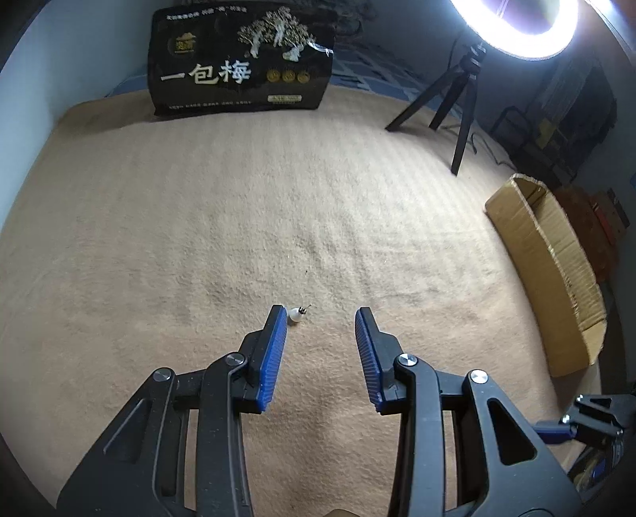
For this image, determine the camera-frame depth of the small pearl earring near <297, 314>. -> around 6.1 inches
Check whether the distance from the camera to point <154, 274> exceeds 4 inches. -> yes
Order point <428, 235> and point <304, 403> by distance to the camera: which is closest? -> point <304, 403>
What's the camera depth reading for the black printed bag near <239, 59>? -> around 8.4 inches
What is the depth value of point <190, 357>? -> around 4.9 inches
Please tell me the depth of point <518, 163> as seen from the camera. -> around 52.9 inches
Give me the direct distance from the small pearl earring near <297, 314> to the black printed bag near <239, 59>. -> around 11.3 inches
